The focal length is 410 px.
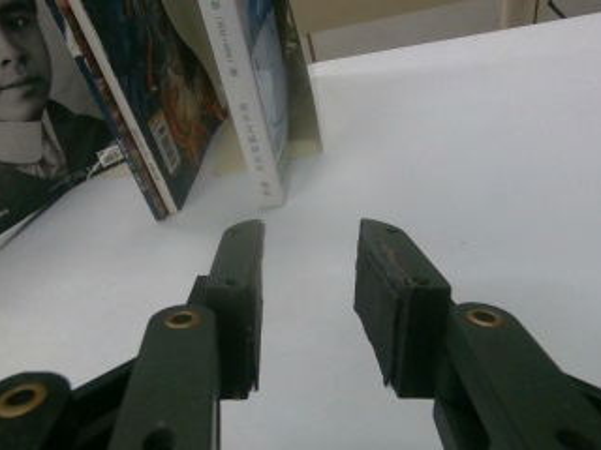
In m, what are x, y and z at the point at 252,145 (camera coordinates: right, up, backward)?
(-0.027, 0.045, -0.229)

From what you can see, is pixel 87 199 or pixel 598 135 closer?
pixel 598 135

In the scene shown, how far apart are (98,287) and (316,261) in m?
0.137

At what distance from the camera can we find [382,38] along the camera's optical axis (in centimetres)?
211.8

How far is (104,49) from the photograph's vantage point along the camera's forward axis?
0.208 m

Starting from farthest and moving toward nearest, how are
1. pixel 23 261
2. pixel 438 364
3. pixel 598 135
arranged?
pixel 23 261 → pixel 598 135 → pixel 438 364

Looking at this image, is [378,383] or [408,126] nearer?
[378,383]

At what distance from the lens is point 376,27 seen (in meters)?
2.084

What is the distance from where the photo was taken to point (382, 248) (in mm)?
88

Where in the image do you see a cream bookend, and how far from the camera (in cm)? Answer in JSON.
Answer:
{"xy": [308, 113], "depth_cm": 28.7}

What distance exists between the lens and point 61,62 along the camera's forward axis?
0.958ft

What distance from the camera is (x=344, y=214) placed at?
9.41 inches

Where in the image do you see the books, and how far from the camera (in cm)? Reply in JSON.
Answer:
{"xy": [186, 96], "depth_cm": 29.7}

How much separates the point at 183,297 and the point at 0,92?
20.1 centimetres

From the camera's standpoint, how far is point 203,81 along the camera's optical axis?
328 millimetres

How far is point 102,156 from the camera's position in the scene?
35.0cm

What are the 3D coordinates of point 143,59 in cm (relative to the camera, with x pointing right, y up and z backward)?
(-9.6, 10.1, -24.3)

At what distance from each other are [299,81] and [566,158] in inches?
6.46

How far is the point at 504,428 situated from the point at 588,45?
353 millimetres
